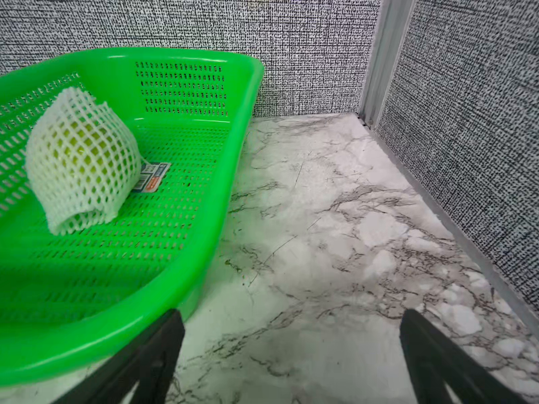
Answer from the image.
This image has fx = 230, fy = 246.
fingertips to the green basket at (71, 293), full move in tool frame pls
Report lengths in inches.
7.1 to the left, 2.3 down, 2.6 forward
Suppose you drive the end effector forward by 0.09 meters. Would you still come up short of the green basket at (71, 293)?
no
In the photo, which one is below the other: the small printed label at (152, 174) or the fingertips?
the fingertips
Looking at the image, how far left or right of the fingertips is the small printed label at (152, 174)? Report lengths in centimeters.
17.9 to the left
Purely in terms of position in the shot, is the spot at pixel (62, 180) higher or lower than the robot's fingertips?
higher
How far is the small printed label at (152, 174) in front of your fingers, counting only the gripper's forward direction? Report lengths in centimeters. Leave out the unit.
20.1
